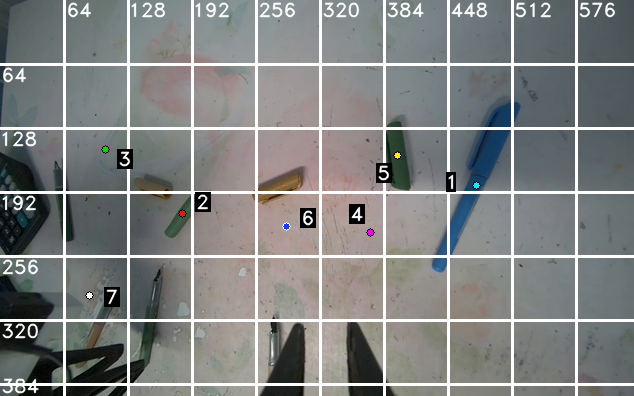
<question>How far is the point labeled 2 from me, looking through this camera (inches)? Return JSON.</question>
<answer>{"estimate_in": 10.7}</answer>
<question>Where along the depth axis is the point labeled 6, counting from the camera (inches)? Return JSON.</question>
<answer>{"estimate_in": 9.5}</answer>
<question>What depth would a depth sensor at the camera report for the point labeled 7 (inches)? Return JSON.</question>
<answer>{"estimate_in": 13.1}</answer>
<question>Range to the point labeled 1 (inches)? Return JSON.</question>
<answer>{"estimate_in": 7.1}</answer>
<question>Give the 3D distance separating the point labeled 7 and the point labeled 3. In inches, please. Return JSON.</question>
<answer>{"estimate_in": 8.1}</answer>
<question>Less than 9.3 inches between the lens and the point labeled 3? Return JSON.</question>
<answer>{"estimate": false}</answer>
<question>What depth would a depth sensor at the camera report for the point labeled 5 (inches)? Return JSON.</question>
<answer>{"estimate_in": 7.8}</answer>
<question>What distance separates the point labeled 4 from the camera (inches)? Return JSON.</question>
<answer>{"estimate_in": 8.4}</answer>
